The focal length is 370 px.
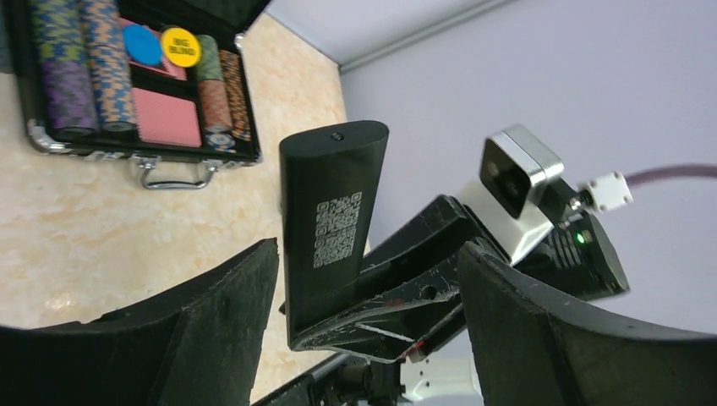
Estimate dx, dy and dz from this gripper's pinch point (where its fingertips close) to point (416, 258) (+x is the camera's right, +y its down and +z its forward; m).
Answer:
(0.032, 0.015, 0.077)

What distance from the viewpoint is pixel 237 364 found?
101 millimetres

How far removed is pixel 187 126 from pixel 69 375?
0.506 meters

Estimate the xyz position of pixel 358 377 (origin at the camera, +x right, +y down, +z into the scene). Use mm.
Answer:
(-12, 314, 654)

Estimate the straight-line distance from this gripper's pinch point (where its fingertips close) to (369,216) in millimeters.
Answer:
15

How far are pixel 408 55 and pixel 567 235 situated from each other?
33.53 inches

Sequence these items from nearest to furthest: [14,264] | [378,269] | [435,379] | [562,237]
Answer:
1. [378,269]
2. [562,237]
3. [14,264]
4. [435,379]

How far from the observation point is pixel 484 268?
4.75 inches

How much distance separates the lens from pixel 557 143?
817 millimetres

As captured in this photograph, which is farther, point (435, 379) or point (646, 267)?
point (646, 267)

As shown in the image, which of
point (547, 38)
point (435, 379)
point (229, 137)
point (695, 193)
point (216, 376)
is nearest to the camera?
point (216, 376)

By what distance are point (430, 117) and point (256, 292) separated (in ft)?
2.949

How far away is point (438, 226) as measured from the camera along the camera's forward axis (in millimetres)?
224

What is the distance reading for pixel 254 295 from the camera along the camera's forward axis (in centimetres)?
11.6

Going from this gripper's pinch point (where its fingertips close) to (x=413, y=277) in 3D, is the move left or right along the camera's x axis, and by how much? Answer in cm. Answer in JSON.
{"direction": "right", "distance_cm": 3.1}

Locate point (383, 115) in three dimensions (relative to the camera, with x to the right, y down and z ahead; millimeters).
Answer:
(53, -243, 1016)

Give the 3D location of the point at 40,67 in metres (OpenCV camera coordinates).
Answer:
(-0.311, -0.130, 0.347)

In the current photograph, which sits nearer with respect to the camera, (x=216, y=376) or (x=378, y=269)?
(x=216, y=376)

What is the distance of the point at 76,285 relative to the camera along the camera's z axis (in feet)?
1.180

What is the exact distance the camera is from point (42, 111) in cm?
34.1

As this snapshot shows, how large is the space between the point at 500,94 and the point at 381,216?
43.1 cm

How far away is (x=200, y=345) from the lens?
7.7 cm

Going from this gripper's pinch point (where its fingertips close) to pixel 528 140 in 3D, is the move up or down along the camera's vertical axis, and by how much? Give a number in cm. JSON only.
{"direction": "up", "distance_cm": 5.4}

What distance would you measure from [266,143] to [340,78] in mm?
502

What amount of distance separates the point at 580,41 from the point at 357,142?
0.899m

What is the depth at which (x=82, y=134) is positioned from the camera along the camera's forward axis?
1.196 ft

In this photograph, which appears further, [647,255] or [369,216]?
[647,255]
